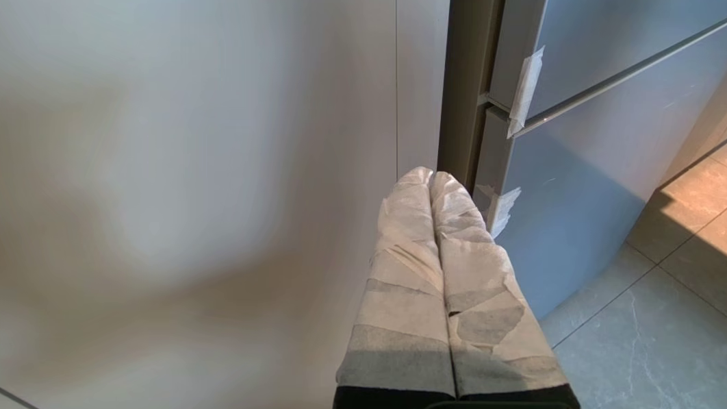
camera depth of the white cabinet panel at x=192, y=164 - 16 inches
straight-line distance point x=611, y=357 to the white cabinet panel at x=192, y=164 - 45 inches
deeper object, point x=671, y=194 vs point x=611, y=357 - Point x=671, y=194
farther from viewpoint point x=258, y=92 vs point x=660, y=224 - Point x=660, y=224
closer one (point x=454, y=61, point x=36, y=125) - Point x=36, y=125
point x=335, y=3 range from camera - 15 inches
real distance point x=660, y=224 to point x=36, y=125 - 63 inches
